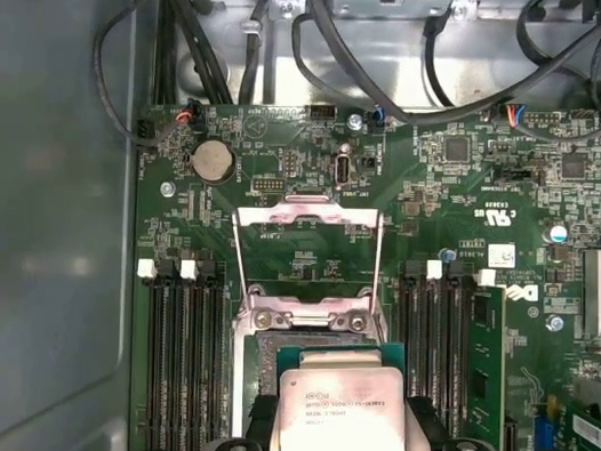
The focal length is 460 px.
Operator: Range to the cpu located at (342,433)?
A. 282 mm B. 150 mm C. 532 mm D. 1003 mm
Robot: B
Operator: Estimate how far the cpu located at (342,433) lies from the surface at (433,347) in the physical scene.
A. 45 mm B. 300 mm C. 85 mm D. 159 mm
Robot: C
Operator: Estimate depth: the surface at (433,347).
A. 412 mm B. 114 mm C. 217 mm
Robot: C
